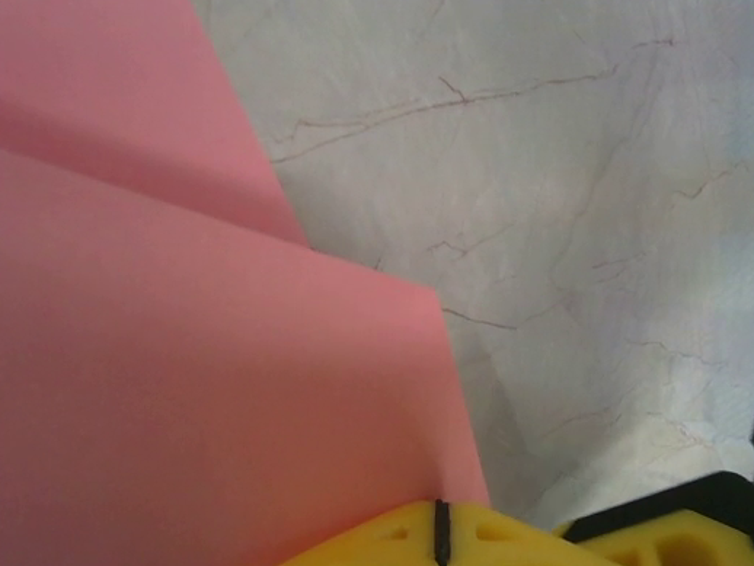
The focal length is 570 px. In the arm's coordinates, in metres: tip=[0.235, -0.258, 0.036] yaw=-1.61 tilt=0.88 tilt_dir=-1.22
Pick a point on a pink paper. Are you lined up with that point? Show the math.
Pink paper: pixel (105, 86)
Where the gripper would land if lowered vertically: (365, 500)
Gap right in the picture ≈ -0.039 m
Gap up in the picture ≈ 0.066 m
Picture right, in the arm's axes = (cos(yaw), sin(yaw)) = (cos(-1.61), sin(-1.61)) = (-0.039, -0.999)
Picture up, in the arm's axes = (-sin(yaw), cos(yaw)) = (0.999, -0.039)
Move = gap right · picture right + gap up · picture up = -0.039 · (-0.039, -0.999) + 0.066 · (0.999, -0.039) = (0.067, 0.036) m
Target = tip + move = (0.235, -0.258) + (0.067, 0.036) = (0.302, -0.222) m
Length of the move = √(0.067² + 0.036²) = 0.076 m
Lined up (within 0.02 m)? 0.076 ≥ 0.02, so no
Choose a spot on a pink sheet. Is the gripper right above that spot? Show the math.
Pink sheet: pixel (211, 392)
Where the gripper would land if lowered vertically: (365, 500)
Gap right in the picture ≈ -0.032 m
Gap up in the picture ≈ 0.030 m
Picture right, in the arm's axes = (cos(yaw), sin(yaw)) = (cos(-1.61), sin(-1.61)) = (-0.039, -0.999)
Picture up, in the arm's axes = (-sin(yaw), cos(yaw)) = (0.999, -0.039)
Move = gap right · picture right + gap up · picture up = -0.032 · (-0.039, -0.999) + 0.030 · (0.999, -0.039) = (0.031, 0.031) m
Target = tip + move = (0.235, -0.258) + (0.031, 0.031) = (0.266, -0.227) m
Length of the move = √(0.031² + 0.031²) = 0.044 m
Lined up (within 0.02 m)? 0.044 ≥ 0.02, so no
